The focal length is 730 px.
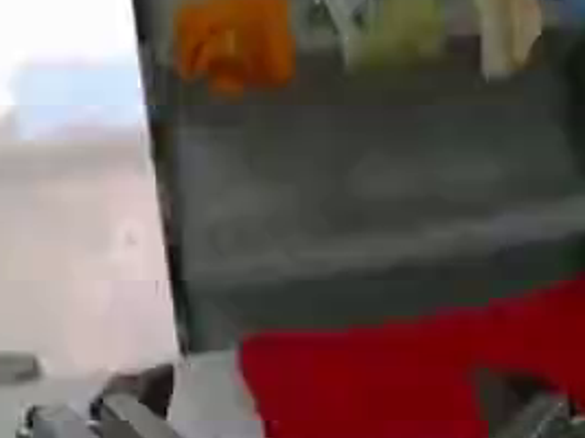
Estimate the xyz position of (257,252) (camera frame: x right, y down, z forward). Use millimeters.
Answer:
(-61, 58, 1252)

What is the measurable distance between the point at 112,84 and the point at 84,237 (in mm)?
283

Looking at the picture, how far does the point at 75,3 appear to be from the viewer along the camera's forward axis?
1.226 metres

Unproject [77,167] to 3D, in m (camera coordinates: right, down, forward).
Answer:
(-0.385, -0.093, 1.287)

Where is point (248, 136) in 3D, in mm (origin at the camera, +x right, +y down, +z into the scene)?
(-81, -151, 1325)

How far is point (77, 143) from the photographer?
1278mm

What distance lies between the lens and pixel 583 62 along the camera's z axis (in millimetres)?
1407

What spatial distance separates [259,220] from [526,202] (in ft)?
1.656

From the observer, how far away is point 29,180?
1280mm

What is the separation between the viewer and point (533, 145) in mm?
1410

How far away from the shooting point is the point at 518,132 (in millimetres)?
1410

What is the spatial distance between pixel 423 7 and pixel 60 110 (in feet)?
2.117

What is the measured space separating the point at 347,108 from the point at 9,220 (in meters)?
0.647

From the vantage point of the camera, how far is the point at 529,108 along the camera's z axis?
4.617 feet

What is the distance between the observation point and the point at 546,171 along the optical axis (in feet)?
4.616

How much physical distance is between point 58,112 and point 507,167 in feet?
2.761

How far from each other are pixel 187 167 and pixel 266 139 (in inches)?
6.11

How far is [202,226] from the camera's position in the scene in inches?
49.67
